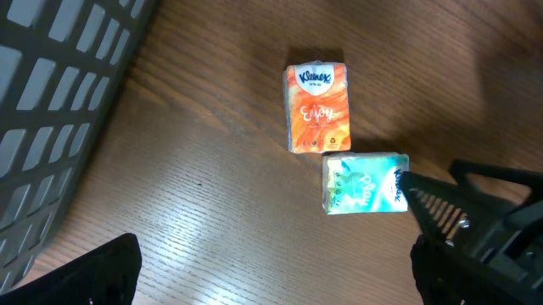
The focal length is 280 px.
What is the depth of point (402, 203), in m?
0.242
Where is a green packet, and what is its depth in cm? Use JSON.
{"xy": [361, 174], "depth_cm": 23.7}
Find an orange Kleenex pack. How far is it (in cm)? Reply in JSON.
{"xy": [316, 80], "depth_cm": 22.9}
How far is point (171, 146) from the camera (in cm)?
25.2
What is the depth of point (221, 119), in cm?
25.3
